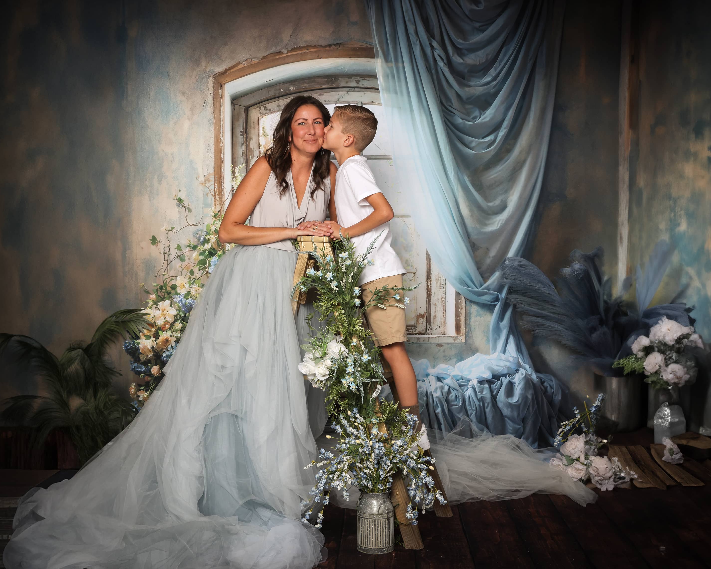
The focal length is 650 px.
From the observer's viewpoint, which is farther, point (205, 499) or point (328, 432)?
point (328, 432)

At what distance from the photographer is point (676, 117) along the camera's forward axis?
379 centimetres

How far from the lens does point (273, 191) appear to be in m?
2.75

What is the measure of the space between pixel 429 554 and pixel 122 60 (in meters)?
3.23

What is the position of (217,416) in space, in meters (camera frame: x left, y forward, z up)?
(0.54, 2.52, -0.51)

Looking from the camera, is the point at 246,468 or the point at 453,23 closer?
the point at 246,468

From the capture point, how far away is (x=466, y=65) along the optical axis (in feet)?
12.7

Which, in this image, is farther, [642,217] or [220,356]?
[642,217]

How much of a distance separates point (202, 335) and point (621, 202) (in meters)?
2.83

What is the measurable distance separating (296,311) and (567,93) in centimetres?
245

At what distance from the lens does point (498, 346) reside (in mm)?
3881

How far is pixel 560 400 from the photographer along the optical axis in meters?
3.81

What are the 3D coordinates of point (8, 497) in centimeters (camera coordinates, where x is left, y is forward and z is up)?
(161, 301, -99)

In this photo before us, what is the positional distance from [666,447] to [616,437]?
1.48ft

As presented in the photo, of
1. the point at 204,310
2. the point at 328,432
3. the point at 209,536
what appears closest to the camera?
the point at 209,536

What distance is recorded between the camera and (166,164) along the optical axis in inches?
153

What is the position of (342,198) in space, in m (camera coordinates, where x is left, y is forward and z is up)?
(0.06, 2.79, 0.37)

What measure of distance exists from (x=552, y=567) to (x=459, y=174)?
231 centimetres

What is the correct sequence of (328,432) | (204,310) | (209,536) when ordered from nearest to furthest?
(209,536) < (204,310) < (328,432)

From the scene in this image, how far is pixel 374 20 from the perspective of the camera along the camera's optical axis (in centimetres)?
379

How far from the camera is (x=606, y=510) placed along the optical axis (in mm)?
2729

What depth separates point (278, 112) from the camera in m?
4.07

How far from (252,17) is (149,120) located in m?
0.87
